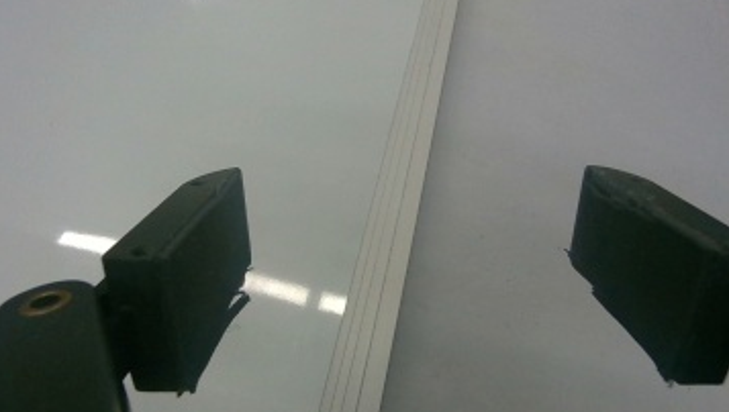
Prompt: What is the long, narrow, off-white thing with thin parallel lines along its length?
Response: a grooved edging strip

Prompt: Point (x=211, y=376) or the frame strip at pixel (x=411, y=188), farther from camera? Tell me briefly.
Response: the frame strip at pixel (x=411, y=188)

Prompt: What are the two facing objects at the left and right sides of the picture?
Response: gripper fingers

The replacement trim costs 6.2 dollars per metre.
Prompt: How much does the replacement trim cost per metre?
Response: The replacement trim costs 6.2 dollars per metre.

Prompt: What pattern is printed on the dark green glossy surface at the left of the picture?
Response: The glossy surface at the left is not dark green but plain pale grey or white, with no printed pattern.

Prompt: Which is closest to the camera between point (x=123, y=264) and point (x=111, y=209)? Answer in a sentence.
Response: The closer one is point (x=123, y=264).

